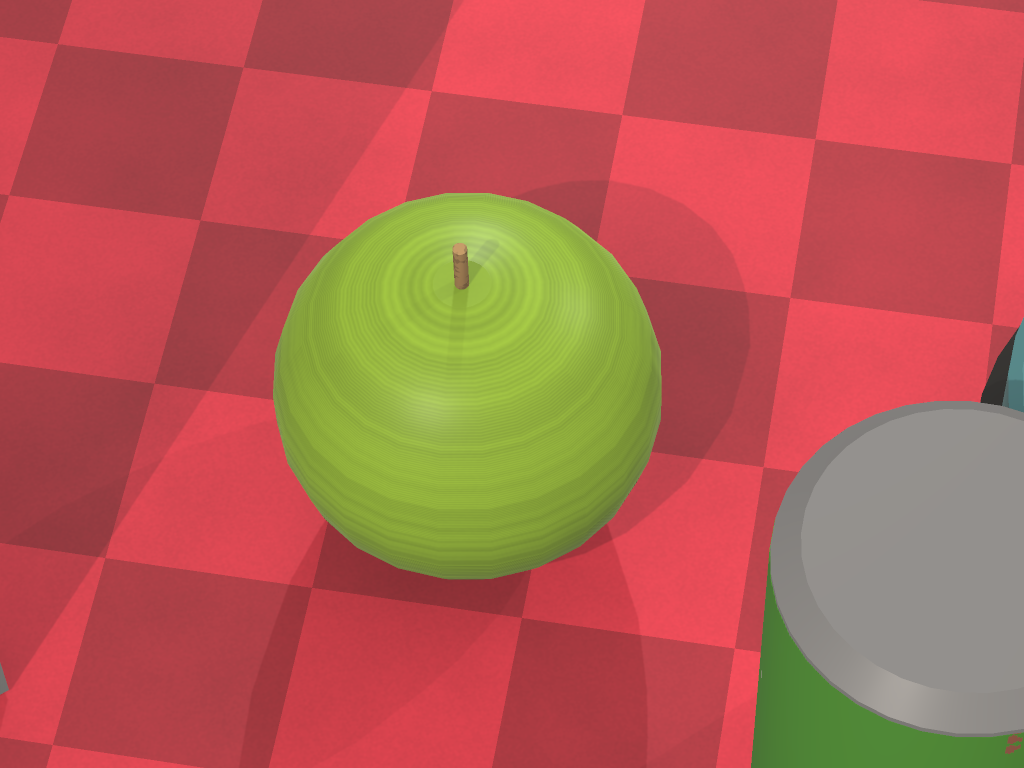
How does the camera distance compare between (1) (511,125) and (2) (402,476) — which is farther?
(1) (511,125)

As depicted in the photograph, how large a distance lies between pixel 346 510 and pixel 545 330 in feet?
0.156

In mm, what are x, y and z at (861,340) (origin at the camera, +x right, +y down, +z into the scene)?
(67, -8, 630)

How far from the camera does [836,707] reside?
44.7 centimetres

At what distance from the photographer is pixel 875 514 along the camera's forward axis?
1.484 ft

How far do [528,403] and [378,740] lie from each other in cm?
7.2

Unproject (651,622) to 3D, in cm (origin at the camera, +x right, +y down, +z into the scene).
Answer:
(2.5, 4.3, 59.7)

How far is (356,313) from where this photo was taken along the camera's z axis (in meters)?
0.563

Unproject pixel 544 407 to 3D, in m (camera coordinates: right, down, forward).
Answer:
(0.005, 0.004, 0.556)

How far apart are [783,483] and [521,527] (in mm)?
69

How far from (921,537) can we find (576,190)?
214 millimetres

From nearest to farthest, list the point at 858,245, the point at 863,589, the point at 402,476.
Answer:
the point at 863,589, the point at 402,476, the point at 858,245

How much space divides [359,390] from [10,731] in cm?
9.3

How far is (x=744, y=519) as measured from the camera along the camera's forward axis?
1.996 feet

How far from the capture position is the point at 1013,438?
45.9 centimetres

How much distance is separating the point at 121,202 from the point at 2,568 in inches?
3.35

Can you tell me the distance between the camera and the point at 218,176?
0.655 m

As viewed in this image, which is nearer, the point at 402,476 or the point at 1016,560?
the point at 1016,560

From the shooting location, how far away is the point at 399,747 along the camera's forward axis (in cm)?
58.4

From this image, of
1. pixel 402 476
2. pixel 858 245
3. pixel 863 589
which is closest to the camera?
pixel 863 589

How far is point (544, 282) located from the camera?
0.563m

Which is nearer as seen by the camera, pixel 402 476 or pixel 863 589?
pixel 863 589

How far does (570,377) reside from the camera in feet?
1.832
